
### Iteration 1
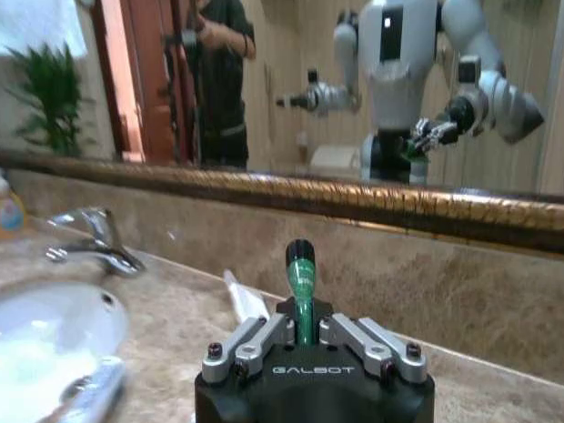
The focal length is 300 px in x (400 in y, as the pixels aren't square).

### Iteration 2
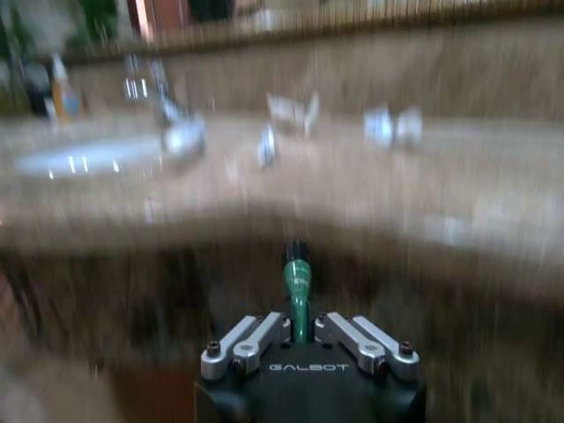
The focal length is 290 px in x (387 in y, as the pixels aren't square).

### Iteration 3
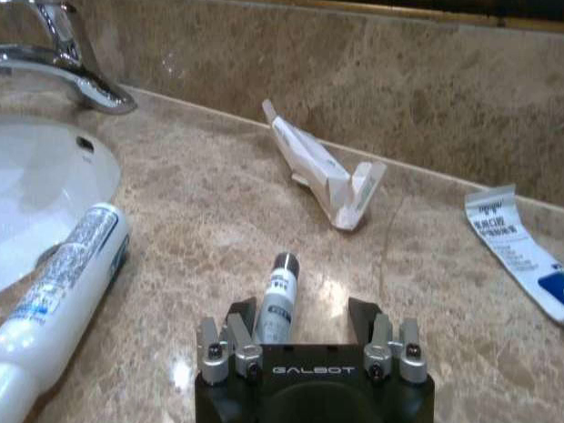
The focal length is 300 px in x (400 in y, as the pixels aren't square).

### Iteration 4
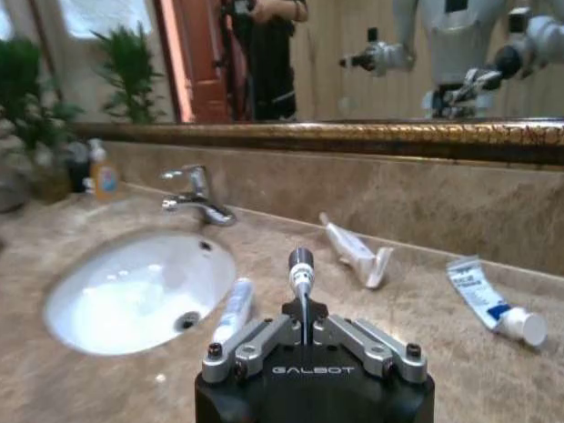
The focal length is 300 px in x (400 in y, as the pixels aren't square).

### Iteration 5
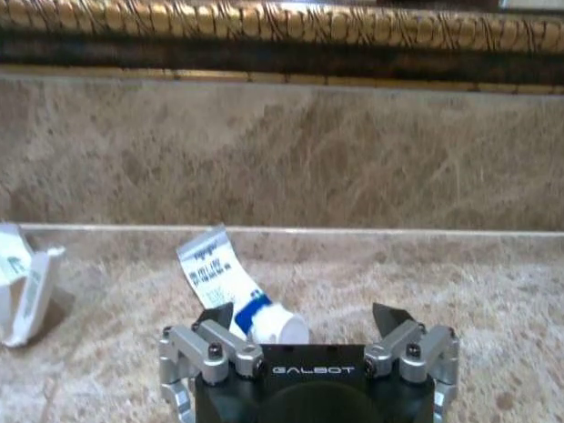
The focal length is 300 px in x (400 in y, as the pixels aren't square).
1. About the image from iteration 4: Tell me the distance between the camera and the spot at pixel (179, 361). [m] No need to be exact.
0.4 m
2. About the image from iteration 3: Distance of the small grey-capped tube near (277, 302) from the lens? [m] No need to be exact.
0.2 m
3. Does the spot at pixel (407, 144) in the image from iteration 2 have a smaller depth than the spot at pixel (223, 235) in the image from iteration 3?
no
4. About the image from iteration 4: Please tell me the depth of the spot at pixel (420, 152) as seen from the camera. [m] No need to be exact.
0.5 m
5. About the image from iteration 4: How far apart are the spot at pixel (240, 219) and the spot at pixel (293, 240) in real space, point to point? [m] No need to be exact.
0.2 m
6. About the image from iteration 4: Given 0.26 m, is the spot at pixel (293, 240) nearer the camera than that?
no
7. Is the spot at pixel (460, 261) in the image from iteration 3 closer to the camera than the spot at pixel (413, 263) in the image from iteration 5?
yes
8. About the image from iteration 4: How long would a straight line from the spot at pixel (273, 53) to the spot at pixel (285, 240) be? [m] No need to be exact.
1.3 m
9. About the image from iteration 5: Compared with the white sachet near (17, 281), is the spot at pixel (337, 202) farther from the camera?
yes
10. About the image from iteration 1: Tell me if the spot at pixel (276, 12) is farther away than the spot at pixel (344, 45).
yes
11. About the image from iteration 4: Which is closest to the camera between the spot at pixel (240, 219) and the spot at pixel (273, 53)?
the spot at pixel (240, 219)
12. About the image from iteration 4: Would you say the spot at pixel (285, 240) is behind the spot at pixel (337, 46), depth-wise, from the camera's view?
no
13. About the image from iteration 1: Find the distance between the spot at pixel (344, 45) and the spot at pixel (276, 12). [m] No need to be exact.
1.6 m
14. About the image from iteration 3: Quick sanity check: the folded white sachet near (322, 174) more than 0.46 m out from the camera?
no
